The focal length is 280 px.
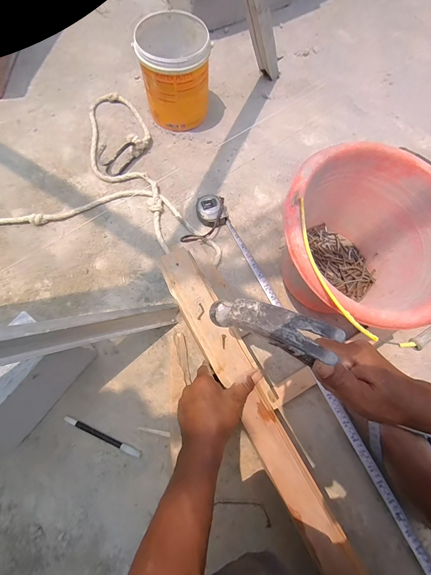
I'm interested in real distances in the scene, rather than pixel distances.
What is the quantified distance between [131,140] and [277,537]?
819mm

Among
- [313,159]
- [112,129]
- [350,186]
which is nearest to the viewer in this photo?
[313,159]

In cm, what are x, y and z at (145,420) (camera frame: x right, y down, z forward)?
(-12.6, 24.0, 50.0)

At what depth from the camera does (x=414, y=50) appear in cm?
81.1

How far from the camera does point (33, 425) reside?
0.469 meters

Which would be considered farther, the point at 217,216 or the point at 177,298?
the point at 217,216

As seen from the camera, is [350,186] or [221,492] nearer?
[221,492]

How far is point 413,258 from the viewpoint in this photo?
48.2 centimetres

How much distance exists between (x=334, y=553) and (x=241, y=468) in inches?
6.63

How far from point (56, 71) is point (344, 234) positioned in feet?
2.846

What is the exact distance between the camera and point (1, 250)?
1.942 ft

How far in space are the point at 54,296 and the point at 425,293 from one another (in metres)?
0.651

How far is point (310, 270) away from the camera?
36.6 centimetres

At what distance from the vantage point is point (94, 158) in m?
0.652

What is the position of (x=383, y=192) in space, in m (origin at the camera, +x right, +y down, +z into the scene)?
(0.304, -0.172, 0.502)

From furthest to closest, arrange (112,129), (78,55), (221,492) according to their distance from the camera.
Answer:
(78,55), (112,129), (221,492)

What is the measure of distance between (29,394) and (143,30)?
29.50 inches

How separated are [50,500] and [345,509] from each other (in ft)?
1.606

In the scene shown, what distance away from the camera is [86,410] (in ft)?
1.633

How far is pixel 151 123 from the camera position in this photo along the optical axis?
699mm

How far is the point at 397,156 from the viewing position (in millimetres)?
447

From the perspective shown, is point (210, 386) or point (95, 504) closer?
point (210, 386)

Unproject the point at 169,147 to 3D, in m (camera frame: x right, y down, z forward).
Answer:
(-0.111, -0.342, 0.680)
